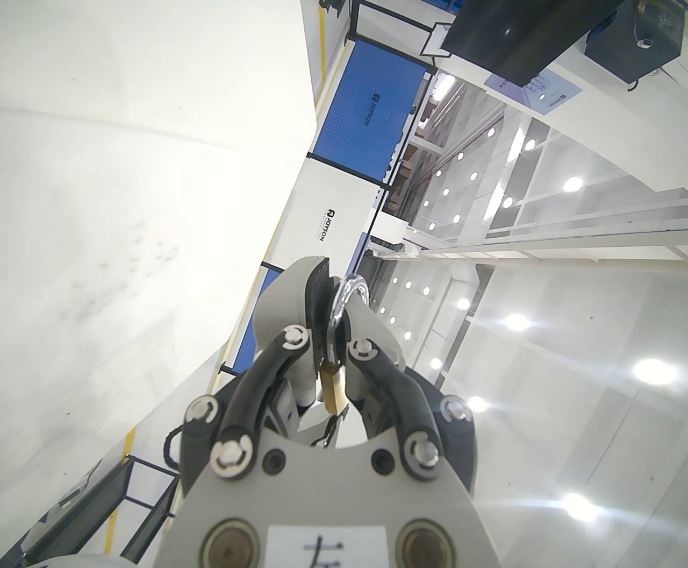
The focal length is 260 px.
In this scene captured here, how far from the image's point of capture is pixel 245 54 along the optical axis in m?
0.23

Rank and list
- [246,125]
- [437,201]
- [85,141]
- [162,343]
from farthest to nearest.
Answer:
[437,201], [162,343], [246,125], [85,141]

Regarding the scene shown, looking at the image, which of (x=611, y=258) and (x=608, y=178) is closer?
(x=608, y=178)

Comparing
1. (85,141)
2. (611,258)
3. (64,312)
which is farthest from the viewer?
(611,258)

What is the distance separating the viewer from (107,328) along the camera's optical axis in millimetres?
213

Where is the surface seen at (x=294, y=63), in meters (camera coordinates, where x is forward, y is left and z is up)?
(0.334, 0.053, 0.300)

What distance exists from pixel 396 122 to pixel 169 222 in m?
3.75

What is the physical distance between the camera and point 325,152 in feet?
10.97

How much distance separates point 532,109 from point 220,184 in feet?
13.74

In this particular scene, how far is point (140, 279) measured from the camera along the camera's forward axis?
0.23m

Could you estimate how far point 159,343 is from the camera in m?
0.32

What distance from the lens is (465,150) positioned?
7243 mm

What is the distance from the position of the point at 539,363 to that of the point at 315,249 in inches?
222.94

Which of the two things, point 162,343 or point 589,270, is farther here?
point 589,270

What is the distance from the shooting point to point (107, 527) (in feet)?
6.38

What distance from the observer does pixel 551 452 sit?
5274 mm

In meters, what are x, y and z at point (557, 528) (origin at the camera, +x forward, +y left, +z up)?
(4.613, -4.609, -5.027)

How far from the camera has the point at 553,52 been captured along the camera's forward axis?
160.6 centimetres

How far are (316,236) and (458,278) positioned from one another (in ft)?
17.99

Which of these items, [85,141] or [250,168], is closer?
[85,141]

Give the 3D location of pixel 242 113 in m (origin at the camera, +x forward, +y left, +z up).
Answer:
(0.271, 0.100, 0.185)

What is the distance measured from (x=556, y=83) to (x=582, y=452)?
21.870 ft

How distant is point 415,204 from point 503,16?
303.63 inches
